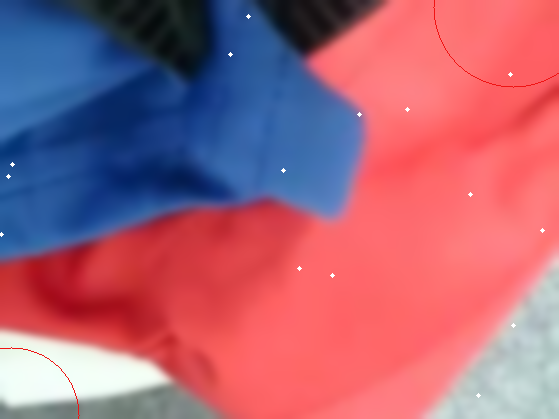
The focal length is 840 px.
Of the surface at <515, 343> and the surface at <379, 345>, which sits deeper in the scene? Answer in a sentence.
Of the surface at <515, 343> and the surface at <379, 345>, the one with the larger depth is the surface at <515, 343>.

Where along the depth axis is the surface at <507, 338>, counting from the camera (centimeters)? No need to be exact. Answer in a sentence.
The surface at <507, 338> lies at roughly 24cm from the camera.

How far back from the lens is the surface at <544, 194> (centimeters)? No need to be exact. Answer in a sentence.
From where the picture was taken, the surface at <544, 194> is about 17cm away.

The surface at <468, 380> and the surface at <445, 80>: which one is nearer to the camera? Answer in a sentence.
Of the two, the surface at <468, 380> and the surface at <445, 80>, the one nearest the camera is the surface at <445, 80>.

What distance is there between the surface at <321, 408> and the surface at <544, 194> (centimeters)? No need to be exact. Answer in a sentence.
A straight line from the surface at <321, 408> to the surface at <544, 194> would be 6cm long.

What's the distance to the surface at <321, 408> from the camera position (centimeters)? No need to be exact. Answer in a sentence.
The depth of the surface at <321, 408> is 15cm.

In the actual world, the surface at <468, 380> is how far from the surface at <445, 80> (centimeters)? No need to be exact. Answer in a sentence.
The vector from the surface at <468, 380> to the surface at <445, 80> has a length of 12cm.

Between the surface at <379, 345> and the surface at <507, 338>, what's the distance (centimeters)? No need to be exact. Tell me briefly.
Straight-line distance, the surface at <379, 345> to the surface at <507, 338>: 10cm.

